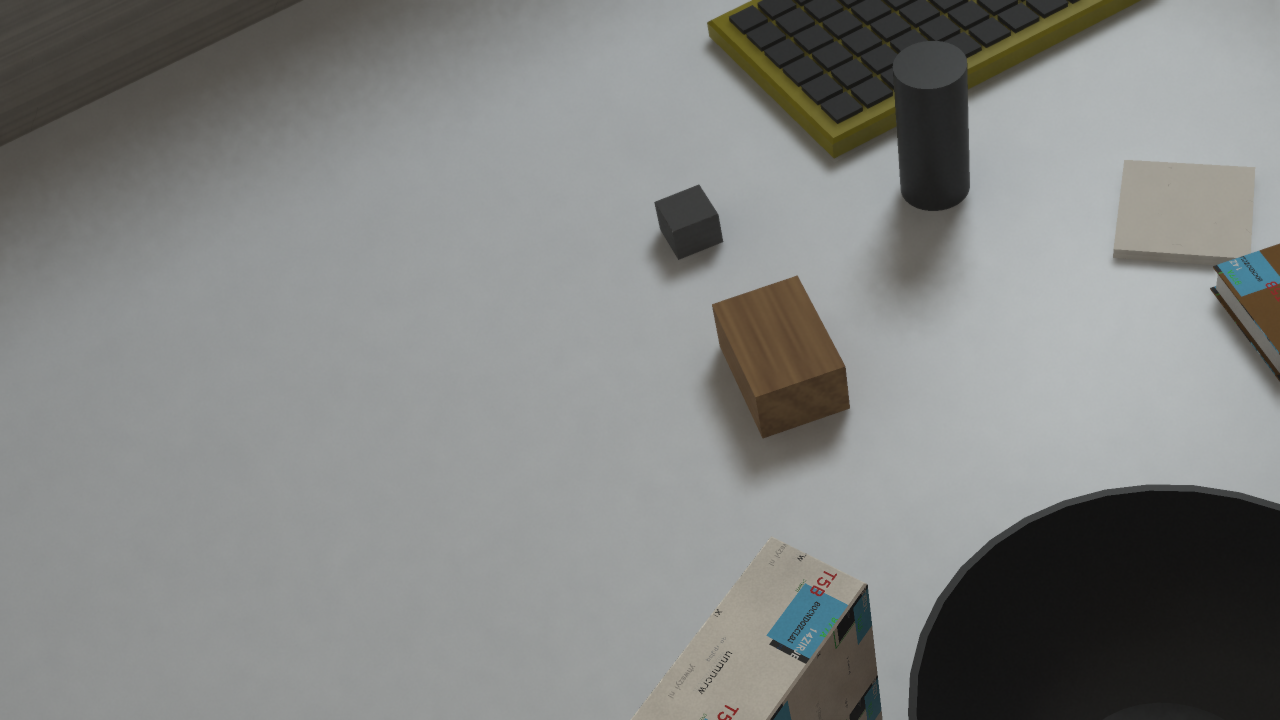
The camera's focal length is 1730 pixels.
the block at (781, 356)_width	0.05 metres
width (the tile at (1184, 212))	0.06 metres
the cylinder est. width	0.03 metres
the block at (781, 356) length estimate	0.07 metres
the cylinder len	0.09 metres
